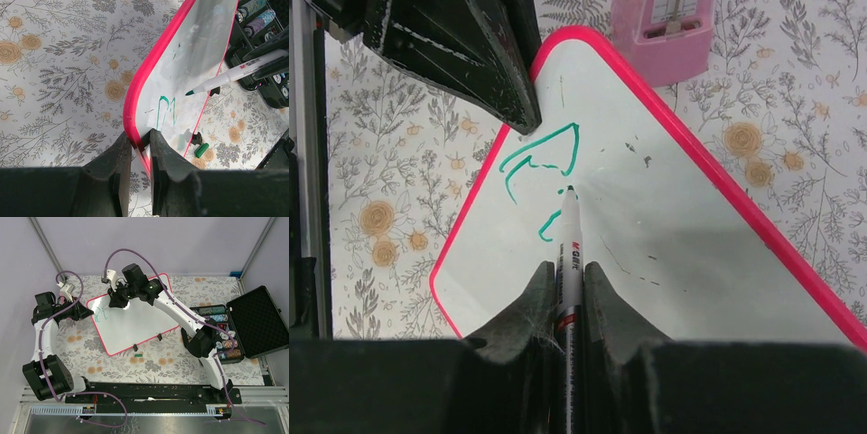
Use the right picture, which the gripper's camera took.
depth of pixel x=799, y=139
16.3 in

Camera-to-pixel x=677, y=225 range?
6.9 in

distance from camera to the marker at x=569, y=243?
5.9 in

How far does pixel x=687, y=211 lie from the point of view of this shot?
6.7 in

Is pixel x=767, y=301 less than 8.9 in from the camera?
yes

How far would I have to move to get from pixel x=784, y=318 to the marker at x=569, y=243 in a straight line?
3.6 in

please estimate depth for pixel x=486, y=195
10.2 in

